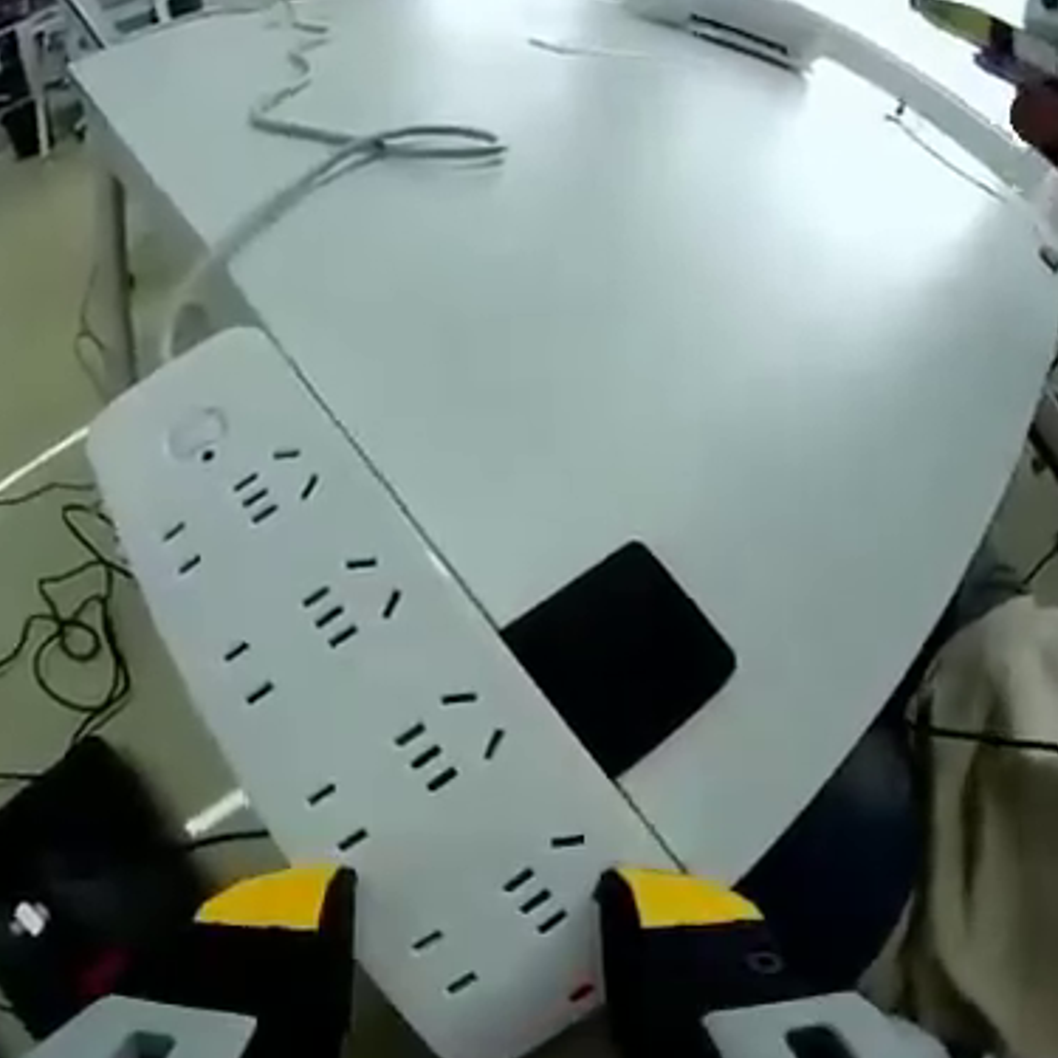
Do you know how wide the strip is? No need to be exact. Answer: Close to 7 cm.
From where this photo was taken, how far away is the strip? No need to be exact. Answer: Roughly 14 cm.
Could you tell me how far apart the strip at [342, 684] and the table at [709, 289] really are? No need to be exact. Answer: Approximately 24 cm.
